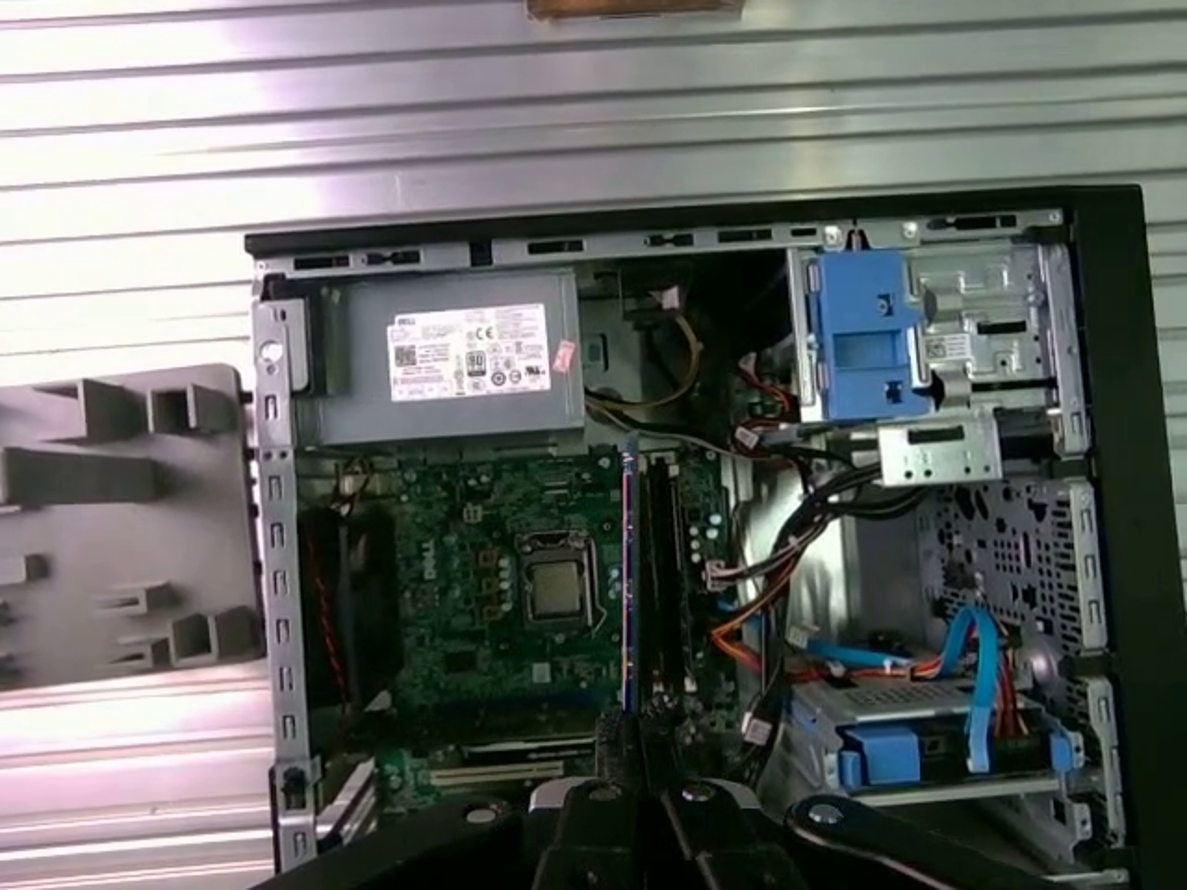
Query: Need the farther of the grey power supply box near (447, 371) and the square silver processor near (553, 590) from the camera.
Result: the square silver processor
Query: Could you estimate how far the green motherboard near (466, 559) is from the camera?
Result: about 49.5 centimeters
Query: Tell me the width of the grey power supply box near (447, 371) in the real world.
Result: about 7.9 centimeters
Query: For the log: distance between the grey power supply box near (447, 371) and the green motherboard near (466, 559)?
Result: about 17.6 centimeters
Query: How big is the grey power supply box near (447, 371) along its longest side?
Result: about 12.6 centimeters
